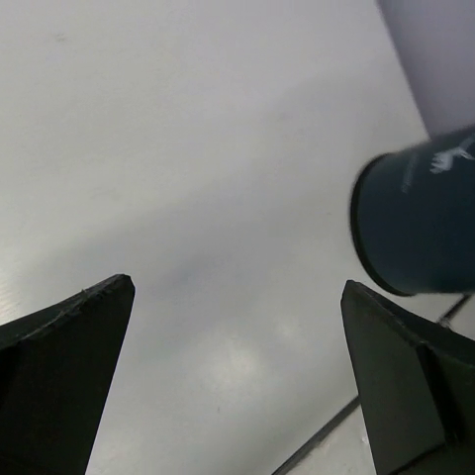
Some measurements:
sideways alignment to the blue-labelled bottle ... 9.3 in right
the blue-labelled bottle forward offset from the gripper tips along the approach axis ... 8.5 in
